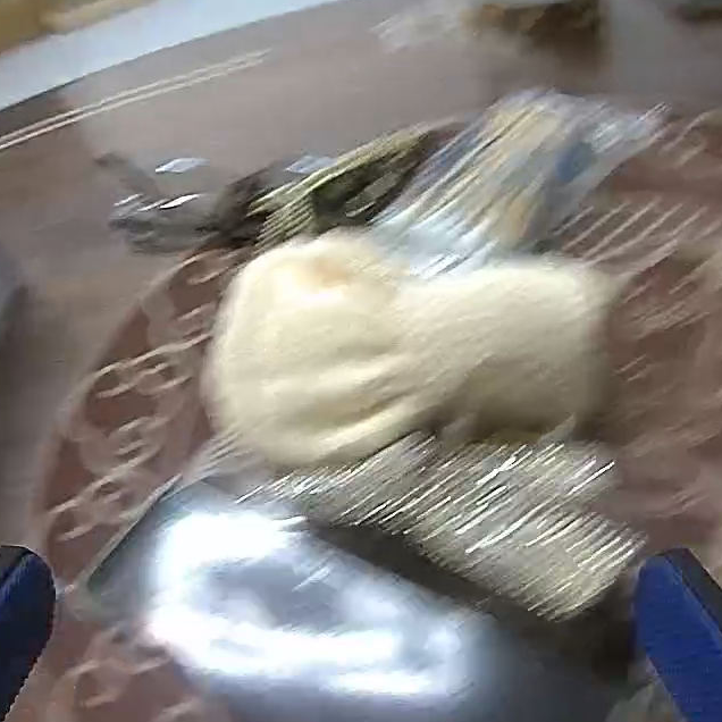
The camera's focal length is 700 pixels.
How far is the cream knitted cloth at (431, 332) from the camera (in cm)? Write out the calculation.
True span ~ 10.5 cm
Edge pixels: (206, 366), (608, 306)
Apparent span = sqrt((608 - 206)**2 + (366 - 306)**2) = 406 px
Depth = focal length * true span / apparent span = 700 * 10.5 / 406 = 18.1 cm
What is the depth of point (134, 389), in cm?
25.2
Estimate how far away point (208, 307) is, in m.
0.270
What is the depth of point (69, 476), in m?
0.233
